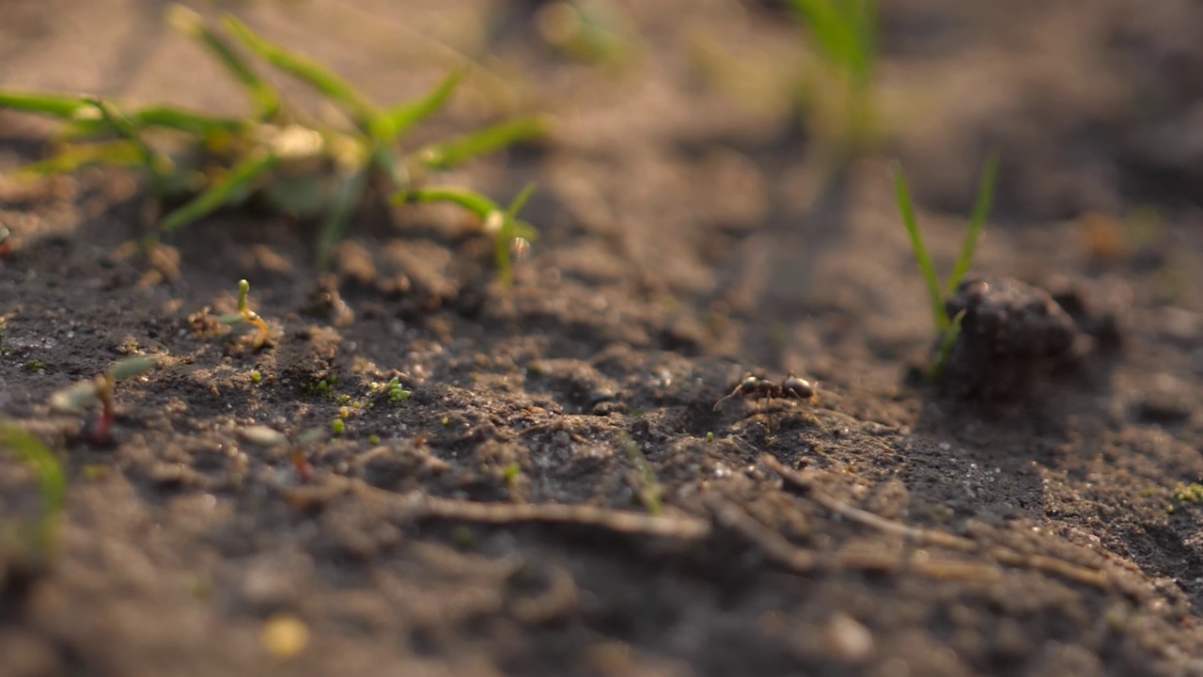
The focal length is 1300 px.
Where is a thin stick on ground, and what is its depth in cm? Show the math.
Position in the image: (539, 513)
Opposite edges: (348, 484), (709, 531)
Size in the image = sqrt((709 - 348)^2 + (531 - 484)^2) = 364 px
True size: about 2.3 cm
Distance = focal length * true size / size in the image = 1300 * 2.3 / 364 = 8.2 cm
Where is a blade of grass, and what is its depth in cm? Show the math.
Position in the image: (920, 249)
Opposite edges: (895, 167), (944, 333)
Size in the image = sqrt((944 - 895)^2 + (333 - 167)^2) = 173 px
True size: about 1.4 cm
Distance = focal length * true size / size in the image = 1300 * 1.4 / 173 = 10.5 cm
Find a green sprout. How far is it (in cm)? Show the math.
Position in the image: (961, 259)
Opposite edges: (935, 380), (992, 153)
Size in the image = sqrt((992 - 935)^2 + (380 - 153)^2) = 234 px
True size: about 1.9 cm
Distance = focal length * true size / size in the image = 1300 * 1.9 / 234 = 10.6 cm
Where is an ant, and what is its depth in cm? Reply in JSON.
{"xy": [772, 389], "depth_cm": 9.8}
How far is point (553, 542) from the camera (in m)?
0.08
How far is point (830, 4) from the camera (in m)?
0.14
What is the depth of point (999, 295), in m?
0.10
